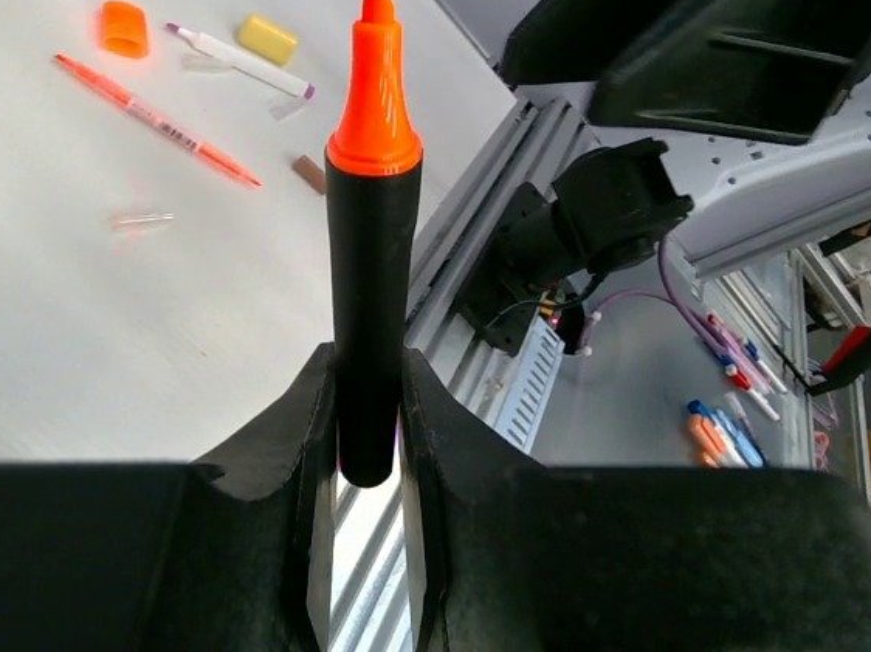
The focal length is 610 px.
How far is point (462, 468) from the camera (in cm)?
7.7
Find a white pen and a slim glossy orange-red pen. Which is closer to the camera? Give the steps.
White pen: at (236, 56), depth: about 42.7 cm
Slim glossy orange-red pen: at (98, 82), depth: about 35.4 cm
Depths: 35.4 < 42.7
Closer: slim glossy orange-red pen
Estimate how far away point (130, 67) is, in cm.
37.8
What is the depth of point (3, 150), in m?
0.31
